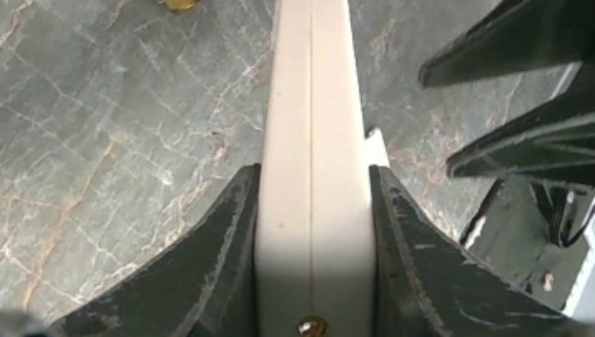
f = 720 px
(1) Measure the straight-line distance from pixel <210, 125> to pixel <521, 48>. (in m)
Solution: 0.137 meters
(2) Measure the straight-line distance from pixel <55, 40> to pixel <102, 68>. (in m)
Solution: 0.018 meters
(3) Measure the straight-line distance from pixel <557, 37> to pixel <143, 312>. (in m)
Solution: 0.263 meters
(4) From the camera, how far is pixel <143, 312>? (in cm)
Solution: 7.9 centimeters
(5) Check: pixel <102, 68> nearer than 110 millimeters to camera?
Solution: nope
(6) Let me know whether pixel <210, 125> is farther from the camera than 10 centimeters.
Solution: yep
